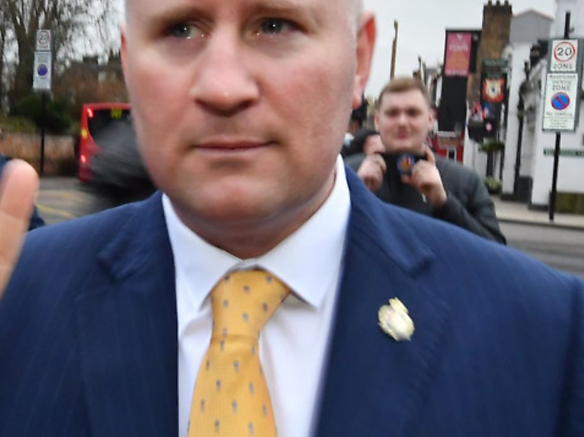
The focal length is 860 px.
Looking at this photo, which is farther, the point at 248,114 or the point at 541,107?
the point at 541,107

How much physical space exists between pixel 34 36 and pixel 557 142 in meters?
21.4

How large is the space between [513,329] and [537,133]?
2927 centimetres

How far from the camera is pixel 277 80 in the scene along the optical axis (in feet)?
4.07

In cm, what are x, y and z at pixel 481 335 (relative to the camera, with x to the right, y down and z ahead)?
(29, 18, 141)

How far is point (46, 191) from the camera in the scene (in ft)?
75.9

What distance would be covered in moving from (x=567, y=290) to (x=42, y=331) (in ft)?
2.83

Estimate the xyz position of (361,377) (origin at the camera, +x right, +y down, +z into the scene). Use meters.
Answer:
(0.10, 0.24, 1.34)

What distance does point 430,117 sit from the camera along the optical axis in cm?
473

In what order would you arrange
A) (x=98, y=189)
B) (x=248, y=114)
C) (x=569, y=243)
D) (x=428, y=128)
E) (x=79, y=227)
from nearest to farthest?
(x=248, y=114) < (x=79, y=227) < (x=98, y=189) < (x=428, y=128) < (x=569, y=243)

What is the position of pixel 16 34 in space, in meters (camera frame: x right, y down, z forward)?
(-11.59, -7.79, 35.07)

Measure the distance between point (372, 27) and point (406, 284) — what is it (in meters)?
0.45

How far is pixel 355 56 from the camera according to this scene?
1.39 meters

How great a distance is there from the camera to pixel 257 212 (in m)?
1.25

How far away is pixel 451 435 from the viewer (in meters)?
1.32

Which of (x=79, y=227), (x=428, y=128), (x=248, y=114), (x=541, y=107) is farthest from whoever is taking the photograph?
(x=541, y=107)

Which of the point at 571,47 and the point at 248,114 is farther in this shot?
the point at 571,47

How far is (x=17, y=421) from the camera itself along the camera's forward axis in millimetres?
1280

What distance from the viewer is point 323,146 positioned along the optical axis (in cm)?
129

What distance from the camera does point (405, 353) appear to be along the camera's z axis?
137 centimetres

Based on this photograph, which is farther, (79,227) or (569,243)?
(569,243)

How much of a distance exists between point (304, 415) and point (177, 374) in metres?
0.21

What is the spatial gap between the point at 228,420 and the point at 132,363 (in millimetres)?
171
